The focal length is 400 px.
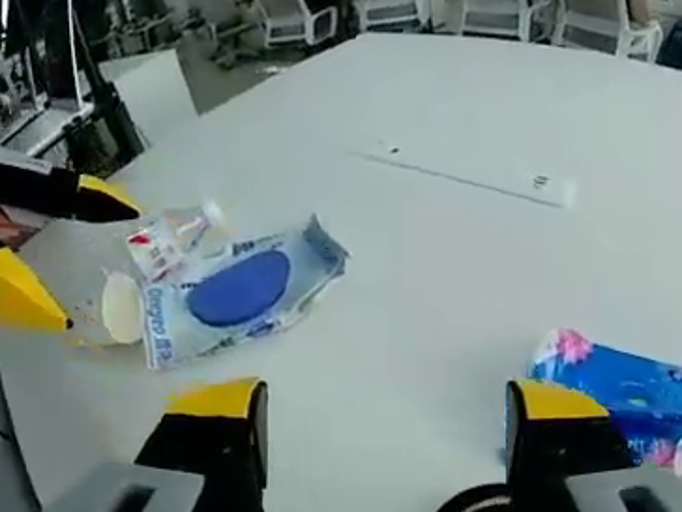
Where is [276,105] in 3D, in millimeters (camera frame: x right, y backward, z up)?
(-134, -744, 297)

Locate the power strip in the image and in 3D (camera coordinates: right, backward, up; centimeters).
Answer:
[469, 167], at (15.5, -45.3, 10.6)

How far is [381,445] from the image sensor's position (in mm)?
249

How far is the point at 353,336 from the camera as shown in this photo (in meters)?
0.32

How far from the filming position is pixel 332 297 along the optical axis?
0.35 meters

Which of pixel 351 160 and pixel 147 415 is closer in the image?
pixel 147 415

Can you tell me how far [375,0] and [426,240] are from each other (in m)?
2.83

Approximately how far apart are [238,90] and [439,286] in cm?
353.6

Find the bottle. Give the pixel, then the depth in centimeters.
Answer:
[160,248], 40.3 centimeters

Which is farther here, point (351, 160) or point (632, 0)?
point (632, 0)

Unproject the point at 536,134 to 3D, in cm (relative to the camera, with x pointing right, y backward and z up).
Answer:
(26.9, -47.8, 16.4)

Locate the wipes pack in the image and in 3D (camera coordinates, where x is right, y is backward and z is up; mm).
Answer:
[237, 295], at (-100, -370, -39)

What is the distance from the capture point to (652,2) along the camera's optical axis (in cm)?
160.9

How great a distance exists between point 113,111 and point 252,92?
0.33m

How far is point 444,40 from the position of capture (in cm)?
88.5

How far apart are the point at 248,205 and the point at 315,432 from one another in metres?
0.32

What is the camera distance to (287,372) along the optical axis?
309 mm

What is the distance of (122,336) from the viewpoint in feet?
1.08

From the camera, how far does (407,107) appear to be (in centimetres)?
61.3

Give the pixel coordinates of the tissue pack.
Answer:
(630, 398)

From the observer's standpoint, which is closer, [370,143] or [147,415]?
[147,415]
